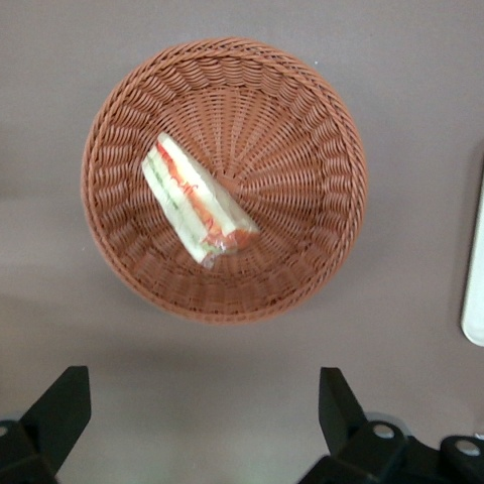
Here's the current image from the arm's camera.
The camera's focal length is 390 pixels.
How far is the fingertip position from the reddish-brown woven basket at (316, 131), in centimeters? 31.9
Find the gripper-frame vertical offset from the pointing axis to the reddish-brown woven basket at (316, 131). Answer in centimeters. 13.1 up
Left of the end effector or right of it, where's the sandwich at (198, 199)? left
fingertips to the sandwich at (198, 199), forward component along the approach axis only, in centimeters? 20.8
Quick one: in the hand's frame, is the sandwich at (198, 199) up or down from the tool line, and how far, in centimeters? 6.3 up
